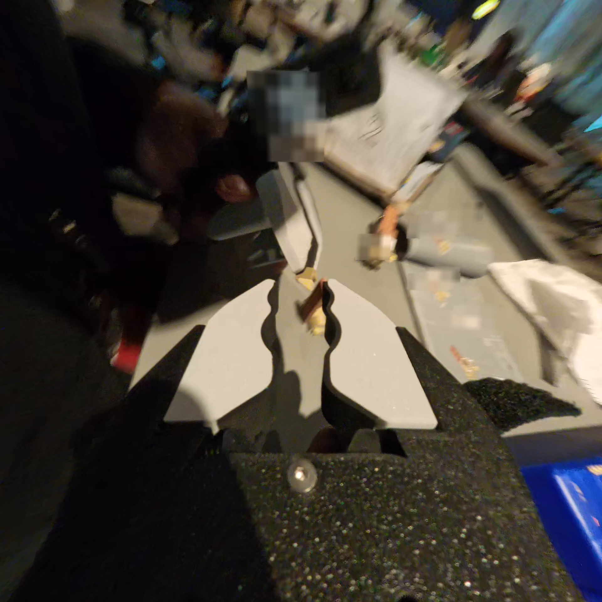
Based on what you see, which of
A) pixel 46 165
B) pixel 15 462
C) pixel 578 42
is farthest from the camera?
pixel 578 42

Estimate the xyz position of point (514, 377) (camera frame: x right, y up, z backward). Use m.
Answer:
(0.238, -0.085, -0.282)

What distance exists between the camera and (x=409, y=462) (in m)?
0.052

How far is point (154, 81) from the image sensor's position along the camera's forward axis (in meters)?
0.176

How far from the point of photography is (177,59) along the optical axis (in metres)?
0.490

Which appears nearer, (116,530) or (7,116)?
(116,530)

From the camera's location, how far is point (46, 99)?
0.130 meters

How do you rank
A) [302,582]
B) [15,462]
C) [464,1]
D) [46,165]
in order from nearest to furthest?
[302,582] < [15,462] < [46,165] < [464,1]

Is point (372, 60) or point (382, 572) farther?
point (372, 60)

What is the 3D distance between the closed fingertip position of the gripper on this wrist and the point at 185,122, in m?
0.134

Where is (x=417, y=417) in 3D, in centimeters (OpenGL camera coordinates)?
(3.0, -3.0, -6.4)

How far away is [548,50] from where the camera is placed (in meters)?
4.585

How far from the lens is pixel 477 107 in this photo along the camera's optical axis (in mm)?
2270

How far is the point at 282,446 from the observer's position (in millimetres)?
169

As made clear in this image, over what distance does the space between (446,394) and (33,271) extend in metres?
0.184

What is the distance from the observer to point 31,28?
0.405 feet

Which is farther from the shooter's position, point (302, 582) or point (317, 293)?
point (317, 293)

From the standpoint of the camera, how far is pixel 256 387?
0.233 feet

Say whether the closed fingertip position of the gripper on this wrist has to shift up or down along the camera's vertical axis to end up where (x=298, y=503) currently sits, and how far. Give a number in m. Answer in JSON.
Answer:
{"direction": "down", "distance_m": 0.046}

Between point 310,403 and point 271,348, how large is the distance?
52 mm

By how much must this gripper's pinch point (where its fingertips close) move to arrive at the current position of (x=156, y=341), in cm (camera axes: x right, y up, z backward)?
(-10.2, -3.8, -3.4)

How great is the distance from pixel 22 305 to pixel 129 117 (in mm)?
148

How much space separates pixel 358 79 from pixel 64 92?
0.588 feet

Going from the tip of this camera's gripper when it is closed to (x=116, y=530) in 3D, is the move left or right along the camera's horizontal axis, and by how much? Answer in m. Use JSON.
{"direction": "left", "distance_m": 0.031}

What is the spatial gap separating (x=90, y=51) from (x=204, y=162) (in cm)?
12.6

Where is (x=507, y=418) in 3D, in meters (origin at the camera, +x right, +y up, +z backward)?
(0.078, -0.044, -0.095)

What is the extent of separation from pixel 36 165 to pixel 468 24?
394.0 centimetres
